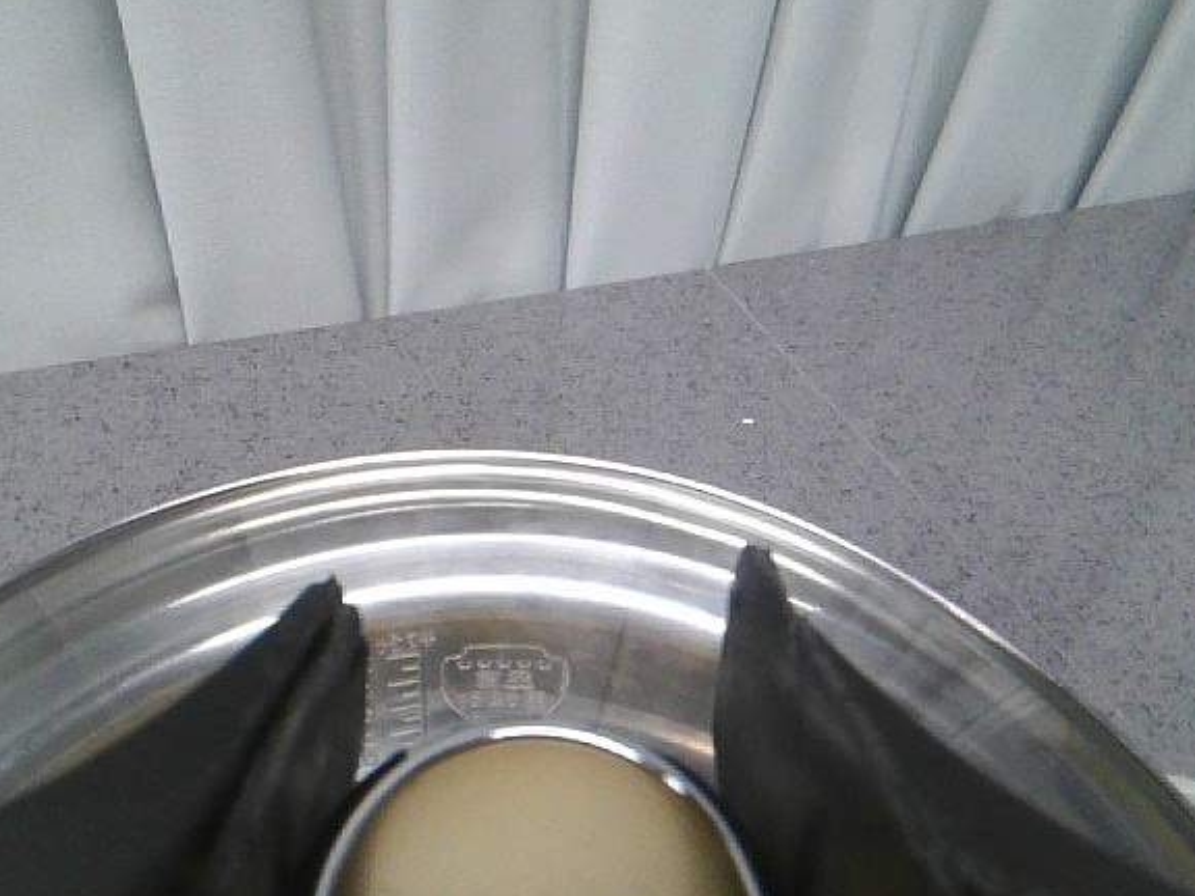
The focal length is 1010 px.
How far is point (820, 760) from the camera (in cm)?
9.3
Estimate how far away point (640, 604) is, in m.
0.210
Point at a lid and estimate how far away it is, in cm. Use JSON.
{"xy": [519, 538], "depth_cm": 21.2}
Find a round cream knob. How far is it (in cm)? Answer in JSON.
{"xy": [540, 859], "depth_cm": 9.3}
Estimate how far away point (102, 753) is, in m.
0.080
